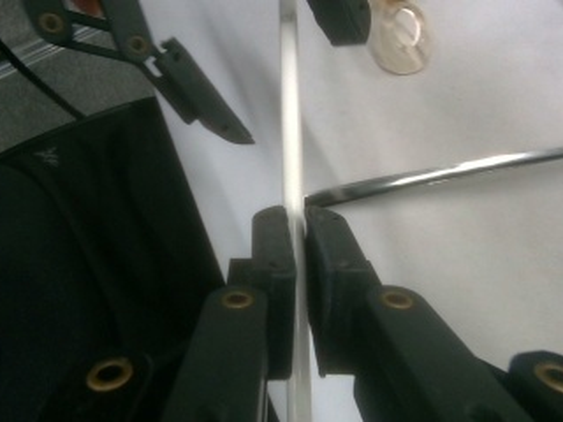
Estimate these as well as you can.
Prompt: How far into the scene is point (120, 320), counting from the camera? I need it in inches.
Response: approx. 8.8in

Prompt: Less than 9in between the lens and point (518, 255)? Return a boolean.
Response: true

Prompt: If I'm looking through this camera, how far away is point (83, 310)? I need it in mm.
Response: approx. 217mm

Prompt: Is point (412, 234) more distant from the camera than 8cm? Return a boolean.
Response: true

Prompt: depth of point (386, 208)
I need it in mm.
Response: approx. 180mm

